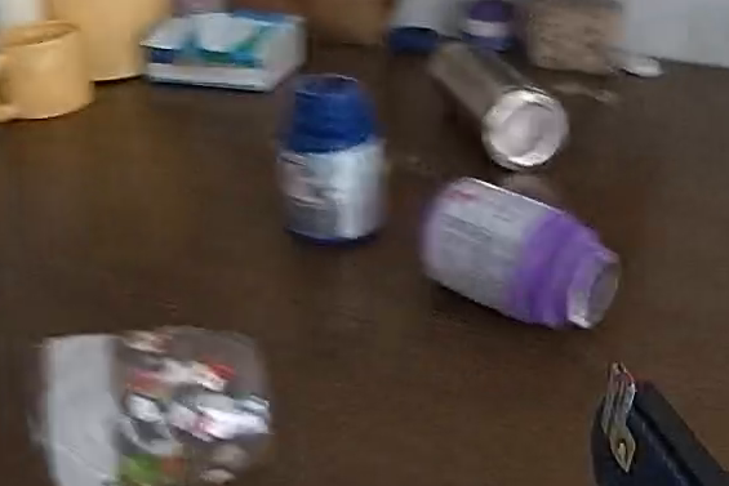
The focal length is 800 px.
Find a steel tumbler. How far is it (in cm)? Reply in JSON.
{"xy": [502, 107], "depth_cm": 56.0}
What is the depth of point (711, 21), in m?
0.763
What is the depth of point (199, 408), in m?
0.296
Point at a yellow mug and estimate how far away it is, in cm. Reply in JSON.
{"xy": [31, 72], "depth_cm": 72.9}
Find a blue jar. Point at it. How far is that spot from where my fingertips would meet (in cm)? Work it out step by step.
Where the fingertips would meet: pixel (271, 372), depth ≈ 12.9 cm
Blue jar: pixel (334, 163), depth ≈ 47.1 cm
Ahead = object depth − fingertip depth = 47.1 − 12.9 = 34.2 cm
Right of the fingertips ≈ 4.0 cm
Down from the fingertips ≈ -3.1 cm
Straight-line distance = √(ahead² + right² + down²) = √(34.2² + 4.0² + (-3.1)²) = 34.6 cm
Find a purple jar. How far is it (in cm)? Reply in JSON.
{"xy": [515, 253], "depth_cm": 38.2}
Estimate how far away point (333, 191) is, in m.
0.478
